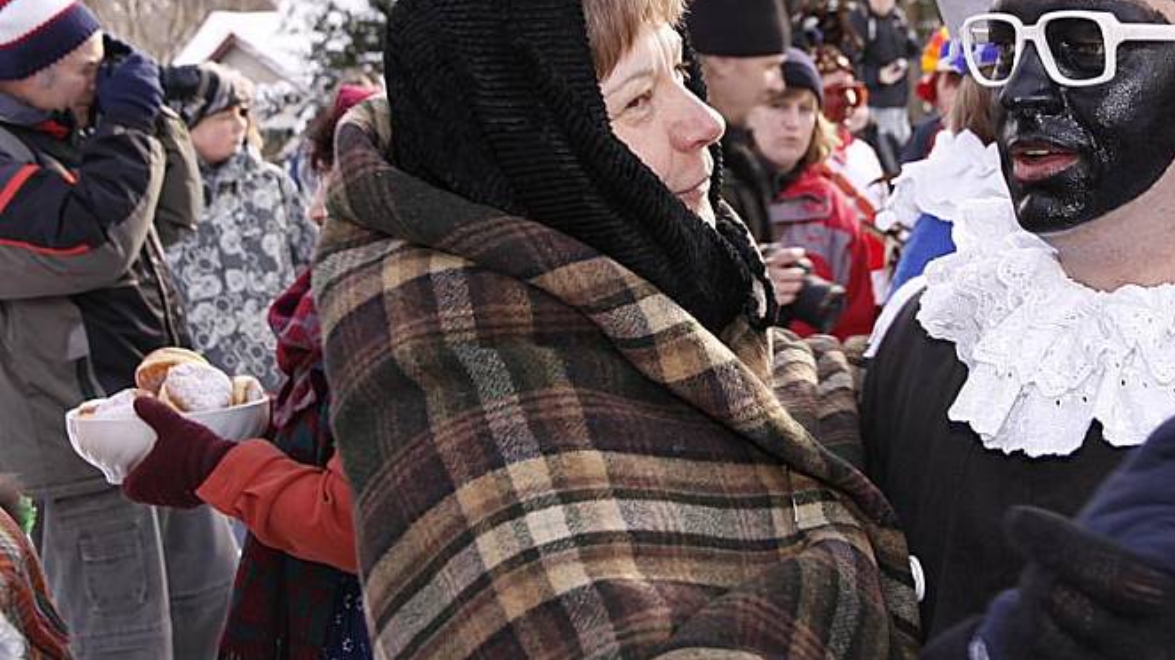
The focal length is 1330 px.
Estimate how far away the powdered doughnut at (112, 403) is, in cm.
258.8
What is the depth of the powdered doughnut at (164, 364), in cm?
277.3
